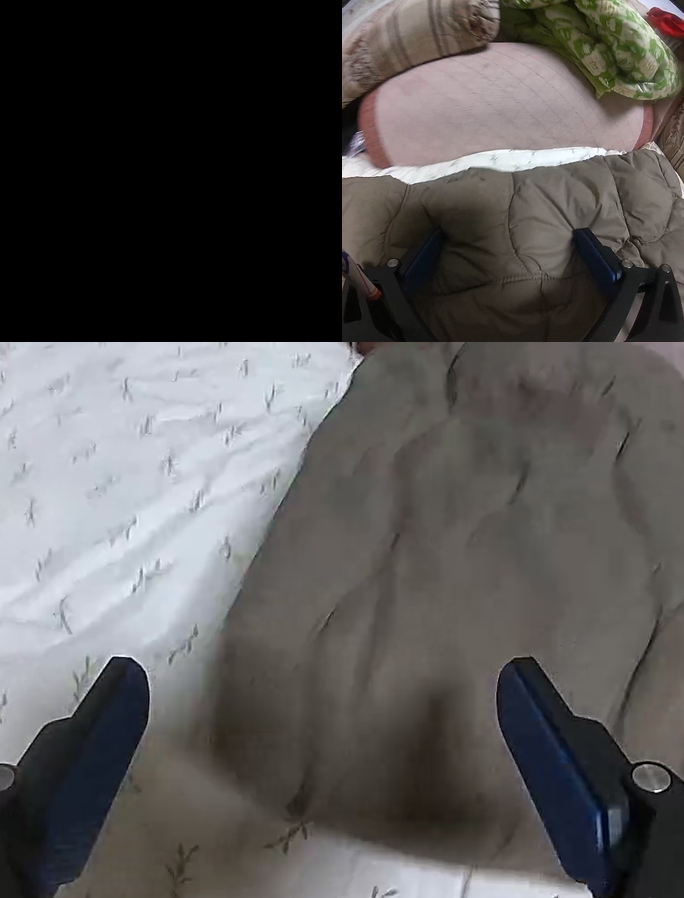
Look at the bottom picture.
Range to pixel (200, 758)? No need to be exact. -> around 24 cm
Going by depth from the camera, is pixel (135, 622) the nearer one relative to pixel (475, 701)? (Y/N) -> N
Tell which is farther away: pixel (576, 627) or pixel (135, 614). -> pixel (135, 614)
